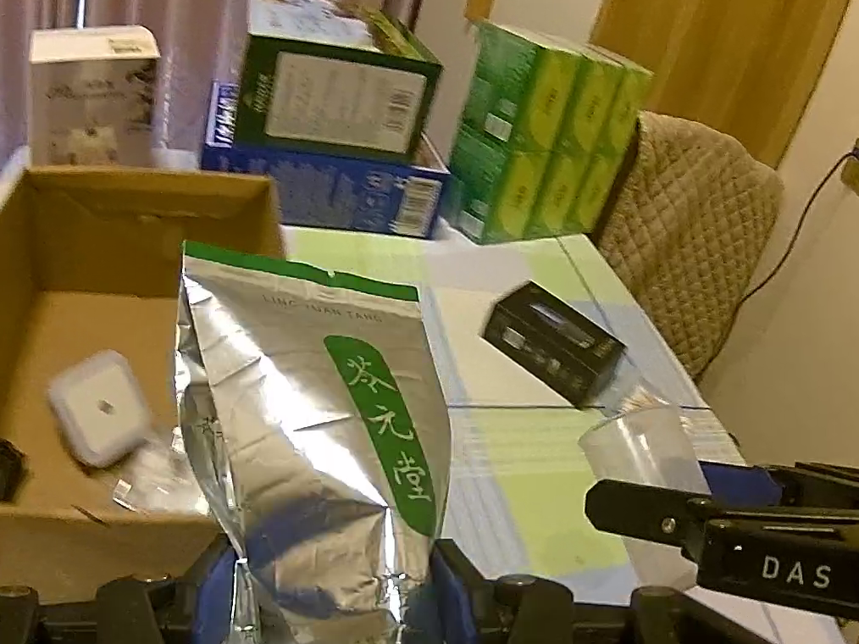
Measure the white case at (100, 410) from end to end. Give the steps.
Actual size ≈ 7.2 cm
Endpoints: (78, 363), (124, 459)
Apparent size = √((124 − 78)² + (459 − 363)²) = 106 px
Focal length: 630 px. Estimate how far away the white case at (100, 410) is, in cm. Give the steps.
Depth = focal length × actual size ÷ apparent size = 630 × 7.2 ÷ 106 = 42.8 cm
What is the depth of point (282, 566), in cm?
13.2
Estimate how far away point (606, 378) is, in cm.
57.6
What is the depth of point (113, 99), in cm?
56.3
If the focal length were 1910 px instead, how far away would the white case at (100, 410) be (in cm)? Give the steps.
Depth = focal length × actual size ÷ apparent size = 1910 × 7.2 ÷ 106 = 129.7 cm
